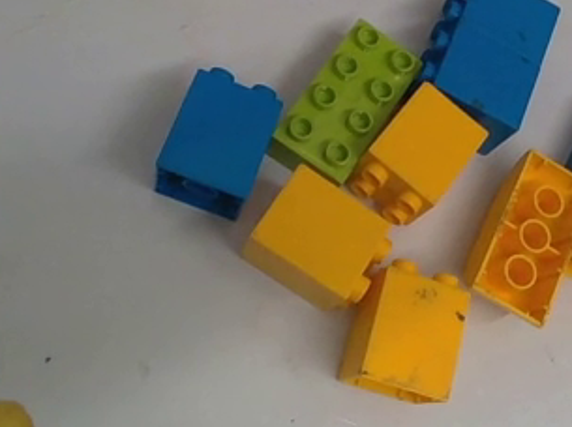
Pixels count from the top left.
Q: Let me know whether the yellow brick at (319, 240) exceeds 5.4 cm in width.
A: no
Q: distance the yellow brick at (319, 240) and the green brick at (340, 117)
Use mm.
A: 53 mm
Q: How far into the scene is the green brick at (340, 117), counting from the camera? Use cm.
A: 27.7 cm
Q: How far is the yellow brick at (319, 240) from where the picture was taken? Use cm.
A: 24.7 cm
